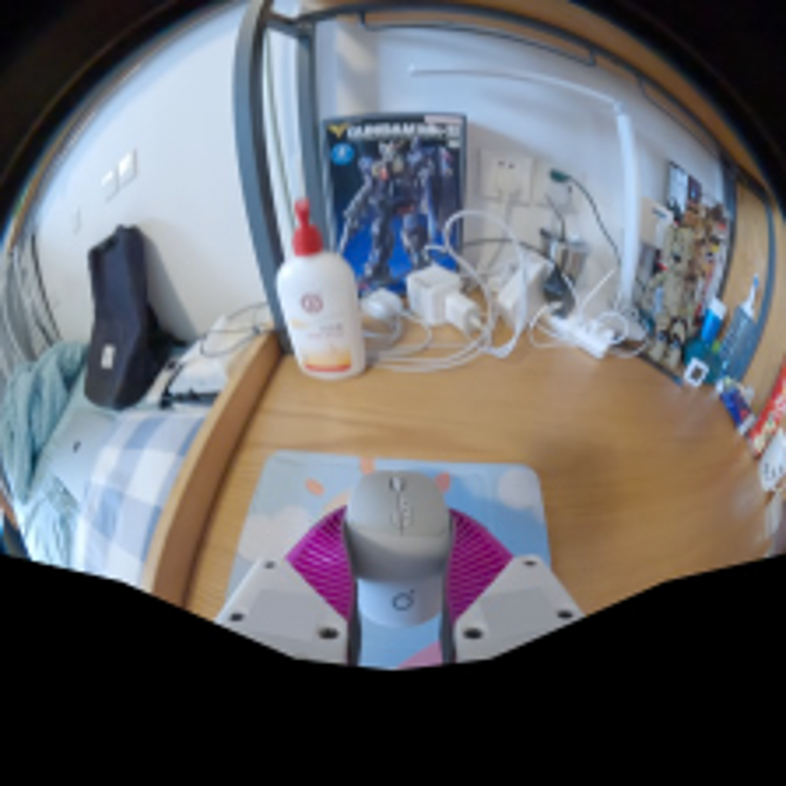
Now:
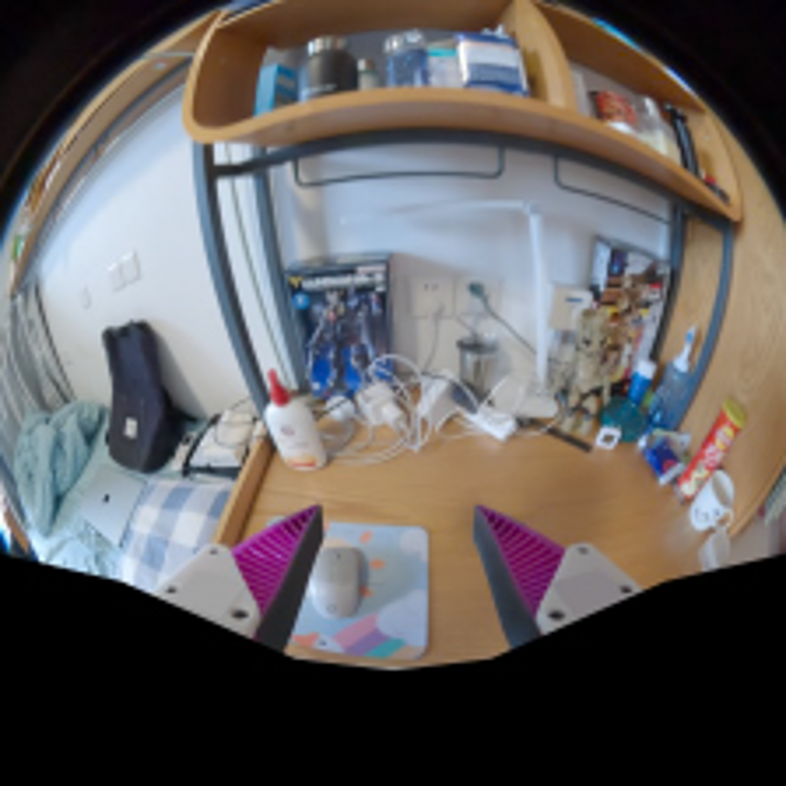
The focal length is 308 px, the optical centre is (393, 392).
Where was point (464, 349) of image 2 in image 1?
[549, 239]
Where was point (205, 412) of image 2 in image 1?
[196, 331]
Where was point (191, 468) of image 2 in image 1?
[170, 397]
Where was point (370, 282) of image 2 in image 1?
[440, 135]
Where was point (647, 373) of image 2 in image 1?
[719, 313]
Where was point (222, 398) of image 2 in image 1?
[218, 310]
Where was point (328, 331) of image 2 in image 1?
[375, 194]
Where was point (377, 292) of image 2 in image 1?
[449, 148]
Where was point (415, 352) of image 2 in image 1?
[480, 243]
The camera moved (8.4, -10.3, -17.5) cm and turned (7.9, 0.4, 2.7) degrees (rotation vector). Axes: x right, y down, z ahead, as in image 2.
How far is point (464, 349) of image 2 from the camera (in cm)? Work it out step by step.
In image 1: (549, 239)
Lens distortion: too large to triangulate
Estimated depth ~ 57.1 cm
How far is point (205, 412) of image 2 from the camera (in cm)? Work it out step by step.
In image 1: (196, 331)
Lens distortion: too large to triangulate
Estimated depth ~ 84.4 cm
